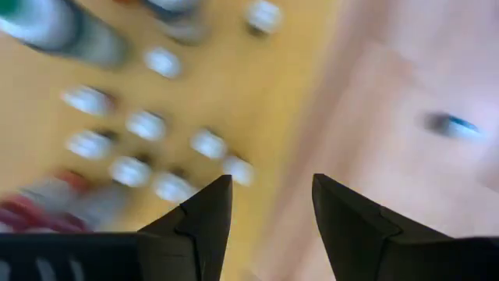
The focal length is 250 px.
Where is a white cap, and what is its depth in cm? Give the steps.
Position in the image: (130, 171)
Endpoints: (123, 184), (136, 159)
Apparent size = sqrt((136 - 123)**2 + (184 - 159)**2) = 28 px
Physical size ~ 2.1 cm
Distance from the camera = focal length * physical size / apparent size = 250 * 2.1 / 28 = 18.8 cm
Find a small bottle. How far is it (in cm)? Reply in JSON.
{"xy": [51, 24], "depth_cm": 11.7}
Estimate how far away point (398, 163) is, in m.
0.255
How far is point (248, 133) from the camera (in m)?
0.229
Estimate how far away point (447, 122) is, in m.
0.254
